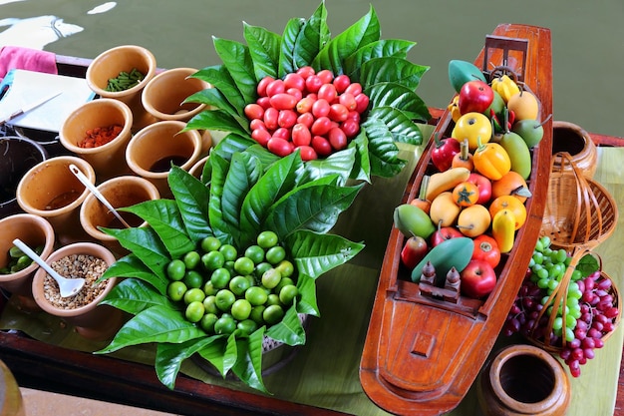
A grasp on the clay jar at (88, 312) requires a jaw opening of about 0.11m.
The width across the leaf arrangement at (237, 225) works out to 0.40m.
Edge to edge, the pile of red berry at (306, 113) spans 0.18m.
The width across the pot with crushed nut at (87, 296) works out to 0.11m.
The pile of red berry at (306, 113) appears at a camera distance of 1.34m.
